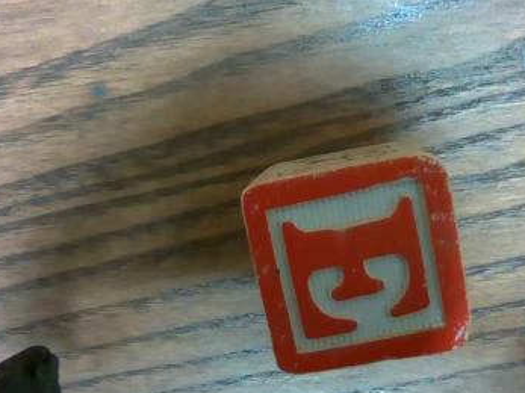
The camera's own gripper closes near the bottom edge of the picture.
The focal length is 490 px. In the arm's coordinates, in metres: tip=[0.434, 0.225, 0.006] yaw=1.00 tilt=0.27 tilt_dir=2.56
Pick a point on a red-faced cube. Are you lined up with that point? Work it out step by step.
Red-faced cube: pixel (356, 259)
Spot straight below the gripper: (315, 348)
Error right in the image: about 0.005 m
Error up in the image: about 0.028 m
Image right, in the arm's axes = (cos(yaw), sin(yaw)) = (cos(1.00), sin(1.00)) = (0.540, 0.841)
Image up, in the arm's axes = (-sin(yaw), cos(yaw)) = (-0.841, 0.540)
Move = error right * image right + error up * image up = 0.005 * (0.540, 0.841) + 0.028 * (-0.841, 0.540) = (-0.021, 0.019) m
New position = tip + move = (0.434, 0.225) + (-0.021, 0.019) = (0.413, 0.244) m
Length of the move = sqrt((-0.021)^2 + 0.019^2) = 0.028 m
Lined up (within 0.02 m)? 0.028 >= 0.02, so no
